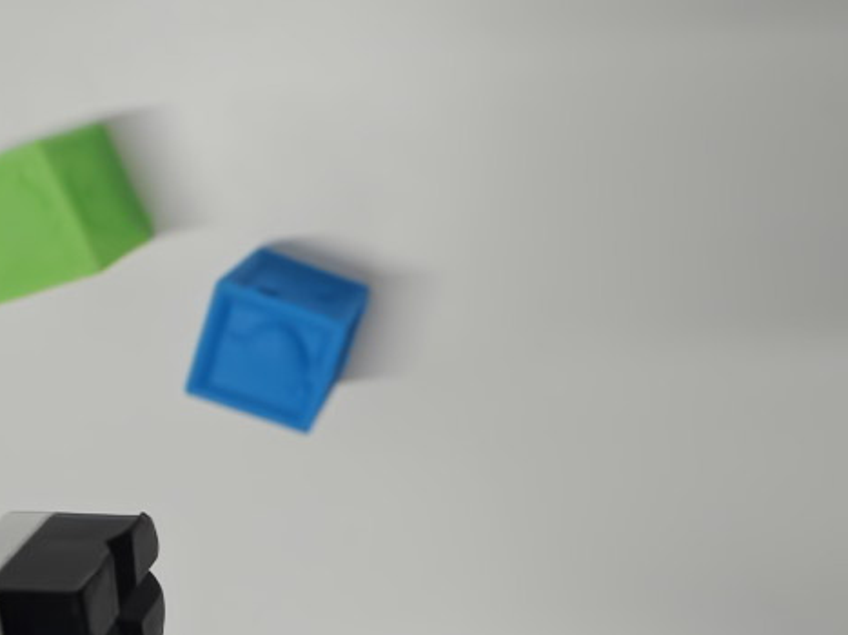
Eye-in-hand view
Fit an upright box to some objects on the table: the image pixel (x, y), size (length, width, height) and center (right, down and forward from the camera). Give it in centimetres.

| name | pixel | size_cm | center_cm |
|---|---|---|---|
| blue cube | [278, 334] | [5.7, 5.7, 5.1] | [-5.9, 0.7, 41.7] |

